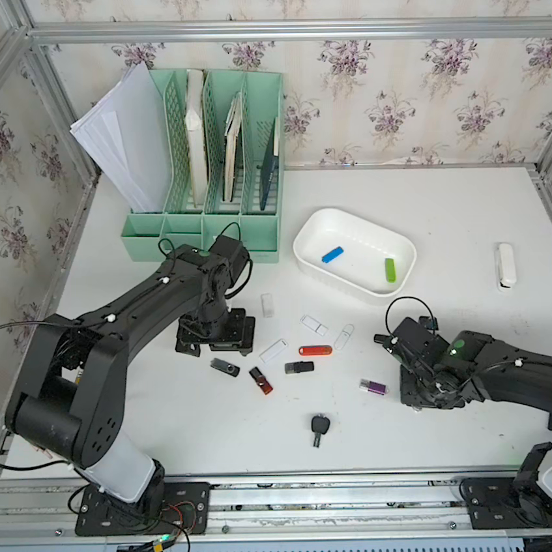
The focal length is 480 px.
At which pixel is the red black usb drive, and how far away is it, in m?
(259, 377), 0.877 m
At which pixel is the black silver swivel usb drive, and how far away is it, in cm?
(231, 369), 88.7 cm
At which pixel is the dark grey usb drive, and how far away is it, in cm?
(296, 367), 89.7 cm
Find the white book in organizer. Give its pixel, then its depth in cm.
(194, 118), 94.7 cm
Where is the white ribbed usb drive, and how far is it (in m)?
(314, 325), 0.947 m
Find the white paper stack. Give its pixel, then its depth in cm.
(128, 131), 97.7 cm
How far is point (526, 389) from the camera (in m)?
0.544
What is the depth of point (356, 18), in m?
0.983
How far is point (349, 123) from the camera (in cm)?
118.7
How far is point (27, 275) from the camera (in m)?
0.993
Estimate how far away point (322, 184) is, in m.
1.229
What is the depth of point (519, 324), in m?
0.959
